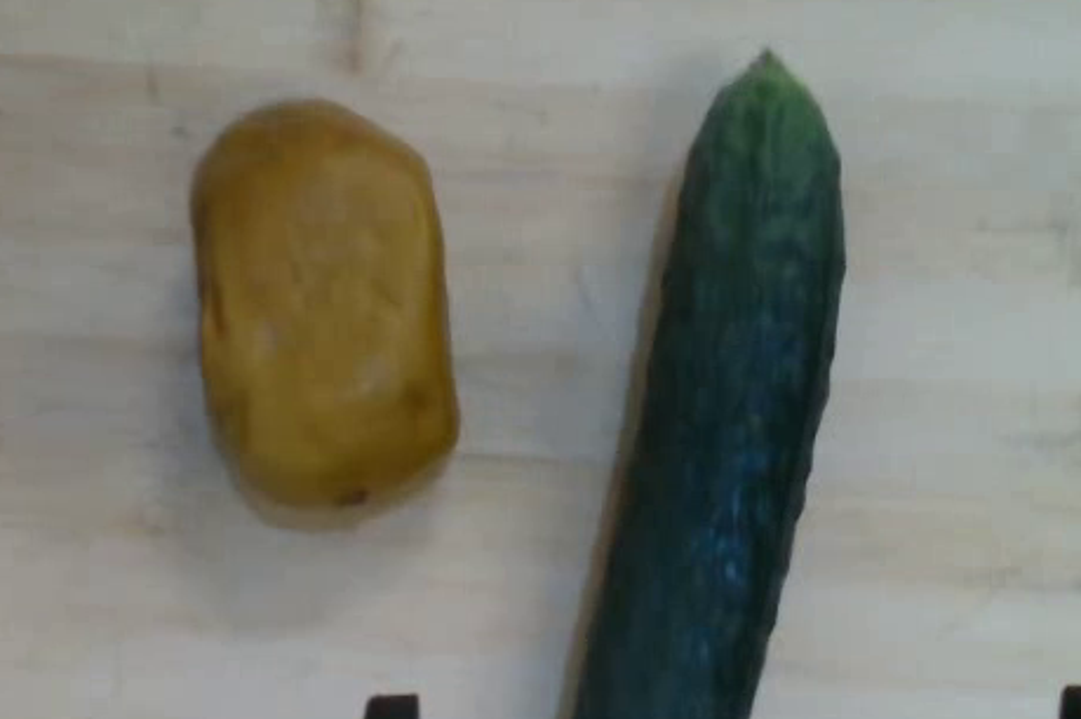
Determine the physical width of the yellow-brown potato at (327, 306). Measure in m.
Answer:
Edge to edge, the yellow-brown potato at (327, 306) spans 0.052 m.
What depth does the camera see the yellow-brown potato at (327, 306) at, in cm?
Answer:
The yellow-brown potato at (327, 306) lies at roughly 29.7 cm from the camera.
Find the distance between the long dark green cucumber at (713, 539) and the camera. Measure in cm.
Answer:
The long dark green cucumber at (713, 539) appears at a camera distance of 29.8 cm.
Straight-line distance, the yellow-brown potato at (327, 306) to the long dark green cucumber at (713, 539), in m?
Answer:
Taking depth into account, the yellow-brown potato at (327, 306) and the long dark green cucumber at (713, 539) are 0.094 m apart.
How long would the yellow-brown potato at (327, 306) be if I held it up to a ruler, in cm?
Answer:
The estimated length of the yellow-brown potato at (327, 306) is 8.9 cm.
